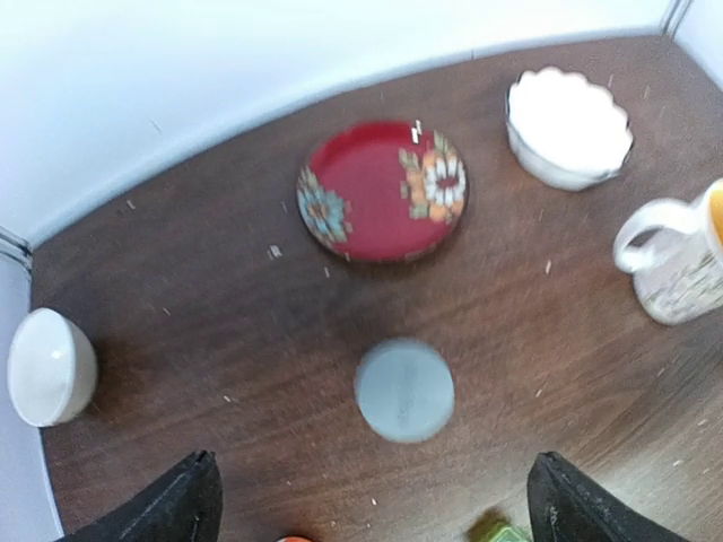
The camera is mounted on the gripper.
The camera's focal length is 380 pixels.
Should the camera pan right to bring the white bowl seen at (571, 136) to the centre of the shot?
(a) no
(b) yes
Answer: b
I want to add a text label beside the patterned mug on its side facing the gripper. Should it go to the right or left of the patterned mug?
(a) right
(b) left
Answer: b
